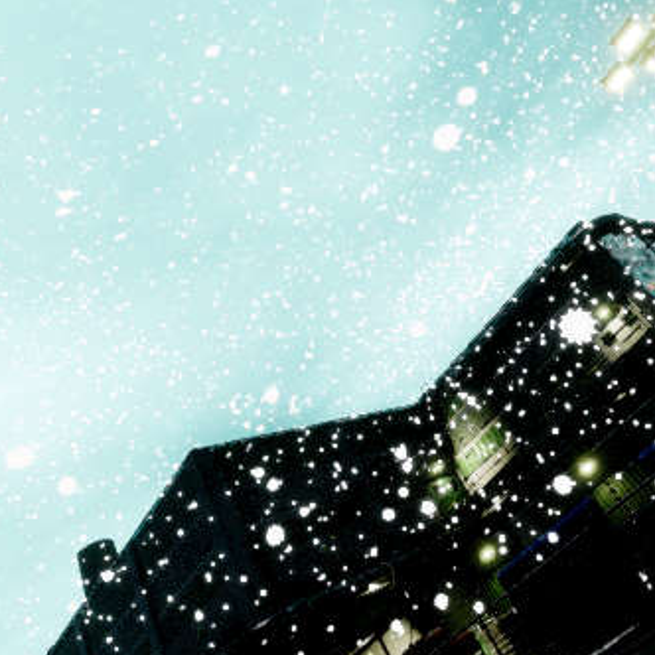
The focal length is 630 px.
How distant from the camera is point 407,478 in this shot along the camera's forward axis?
3745 cm

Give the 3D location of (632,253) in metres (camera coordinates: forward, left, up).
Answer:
(34.50, -17.57, 4.27)

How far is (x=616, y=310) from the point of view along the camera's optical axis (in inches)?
1129

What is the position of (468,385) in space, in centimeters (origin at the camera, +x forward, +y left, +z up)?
(3902, -879, -331)

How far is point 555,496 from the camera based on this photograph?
2644 cm

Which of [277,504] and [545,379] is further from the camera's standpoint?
[545,379]

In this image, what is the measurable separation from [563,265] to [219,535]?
774 inches

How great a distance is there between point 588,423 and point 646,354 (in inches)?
176

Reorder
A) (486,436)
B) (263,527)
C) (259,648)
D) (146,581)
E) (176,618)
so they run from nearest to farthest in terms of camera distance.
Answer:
(259,648)
(263,527)
(176,618)
(146,581)
(486,436)

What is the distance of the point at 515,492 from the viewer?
34081 mm

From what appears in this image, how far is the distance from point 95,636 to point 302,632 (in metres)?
17.6

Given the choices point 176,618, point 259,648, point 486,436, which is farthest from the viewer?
point 486,436

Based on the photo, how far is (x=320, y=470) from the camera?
34671 millimetres

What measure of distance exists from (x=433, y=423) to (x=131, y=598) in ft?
62.2

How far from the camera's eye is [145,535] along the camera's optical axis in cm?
3532

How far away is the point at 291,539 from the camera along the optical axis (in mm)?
31181

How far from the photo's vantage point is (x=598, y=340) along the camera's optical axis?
32.5 m

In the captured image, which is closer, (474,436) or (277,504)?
(277,504)

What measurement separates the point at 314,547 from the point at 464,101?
3009 cm

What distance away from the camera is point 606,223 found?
30.9 m

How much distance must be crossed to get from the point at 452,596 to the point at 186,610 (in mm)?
12188

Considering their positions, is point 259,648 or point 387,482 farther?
point 387,482

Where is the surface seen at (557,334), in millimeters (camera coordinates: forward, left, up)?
(34433, -12843, -252)
